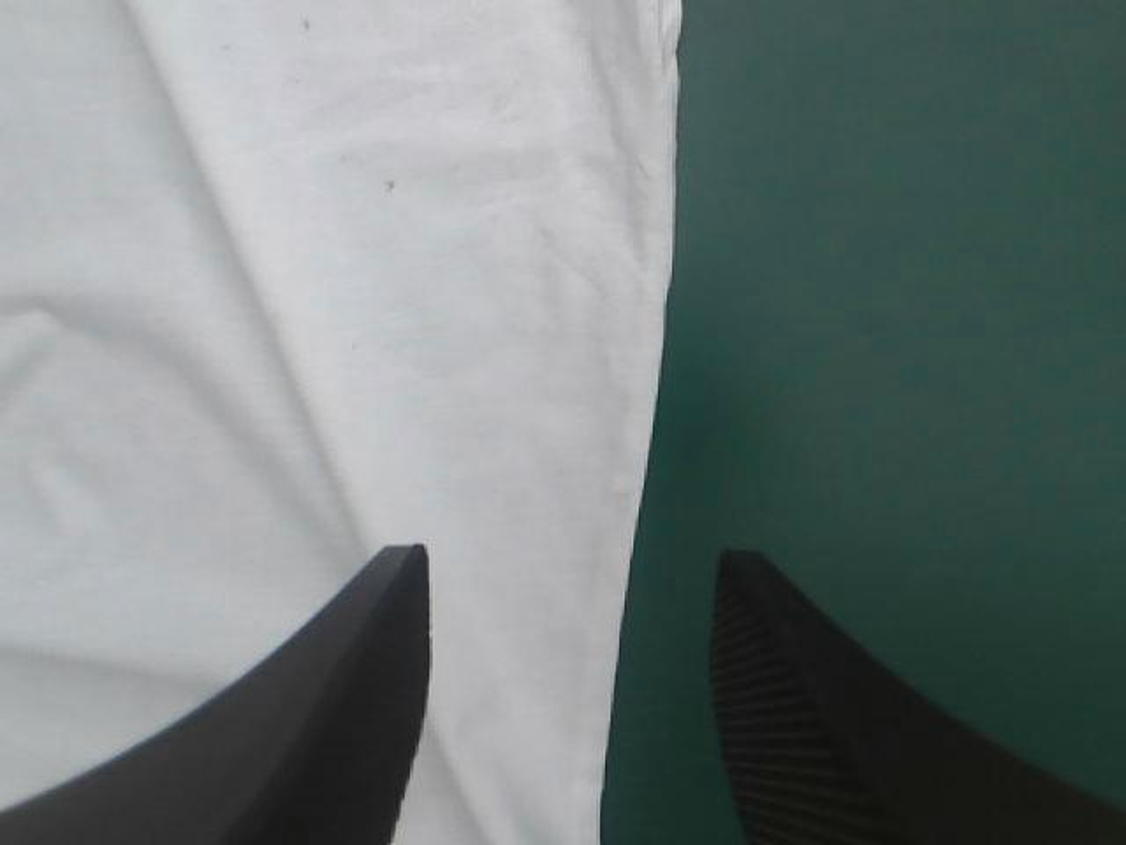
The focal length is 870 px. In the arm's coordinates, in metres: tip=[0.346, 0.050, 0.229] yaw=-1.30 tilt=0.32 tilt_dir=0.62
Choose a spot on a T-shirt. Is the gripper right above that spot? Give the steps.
T-shirt: at (319, 264)
Going straight down, the gripper lands at: (616, 462)
Error right in the picture: about -0.092 m
Error up in the picture: about 0.058 m
Picture right, in the arm's axes = (cos(yaw), sin(yaw)) = (cos(-1.30), sin(-1.30)) = (0.267, -0.964)
Picture up, in the arm's axes = (-sin(yaw), cos(yaw)) = (0.964, 0.267)
Move = error right * picture right + error up * picture up = -0.092 * (0.267, -0.964) + 0.058 * (0.964, 0.267) = (0.031, 0.104) m
Goal = tip + move = (0.346, 0.050) + (0.031, 0.104) = (0.377, 0.154) m
Length of the move = sqrt(0.031^2 + 0.104^2) = 0.109 m
Lined up (within 0.02 m)? 0.109 >= 0.02, so no
